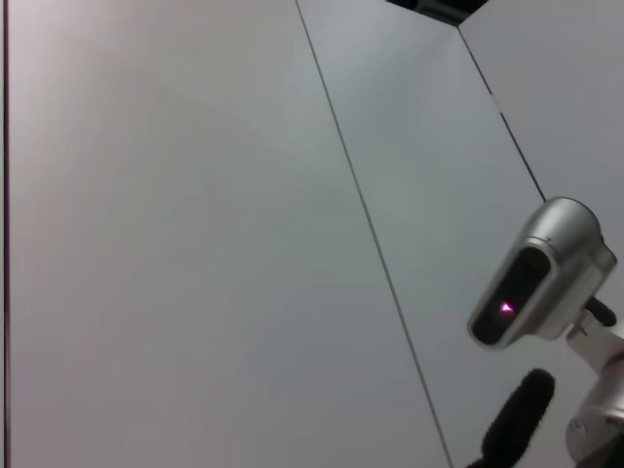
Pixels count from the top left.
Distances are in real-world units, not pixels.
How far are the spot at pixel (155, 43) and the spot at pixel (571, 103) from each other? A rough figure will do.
0.60 m
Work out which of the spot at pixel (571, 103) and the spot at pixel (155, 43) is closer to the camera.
the spot at pixel (155, 43)
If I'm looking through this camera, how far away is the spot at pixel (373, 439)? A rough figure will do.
0.55 m
